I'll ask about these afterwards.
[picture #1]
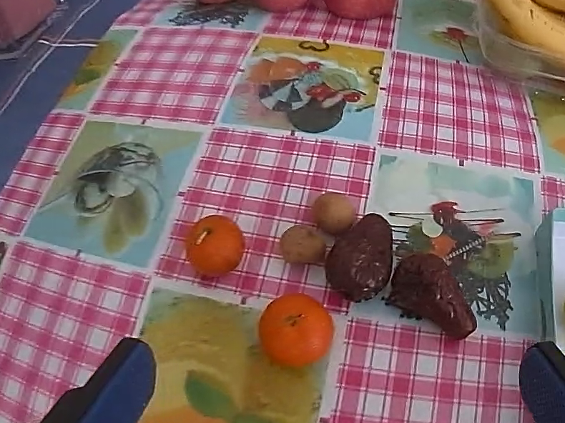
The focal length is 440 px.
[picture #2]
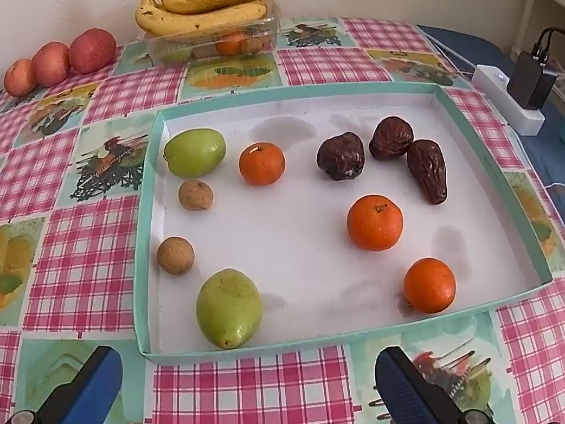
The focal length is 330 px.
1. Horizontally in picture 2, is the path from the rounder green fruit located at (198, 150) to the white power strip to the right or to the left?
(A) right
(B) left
A
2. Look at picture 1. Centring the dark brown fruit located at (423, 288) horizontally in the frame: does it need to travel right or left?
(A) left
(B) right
A
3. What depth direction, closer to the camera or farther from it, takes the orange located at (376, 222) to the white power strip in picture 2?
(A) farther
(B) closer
A
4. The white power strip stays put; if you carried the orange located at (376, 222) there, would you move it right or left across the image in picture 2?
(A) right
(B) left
A
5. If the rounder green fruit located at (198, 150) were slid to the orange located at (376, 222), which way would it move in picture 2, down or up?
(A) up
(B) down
B
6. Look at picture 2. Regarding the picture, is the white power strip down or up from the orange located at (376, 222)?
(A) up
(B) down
A
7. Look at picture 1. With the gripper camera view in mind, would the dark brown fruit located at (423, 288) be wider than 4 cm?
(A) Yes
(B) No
B
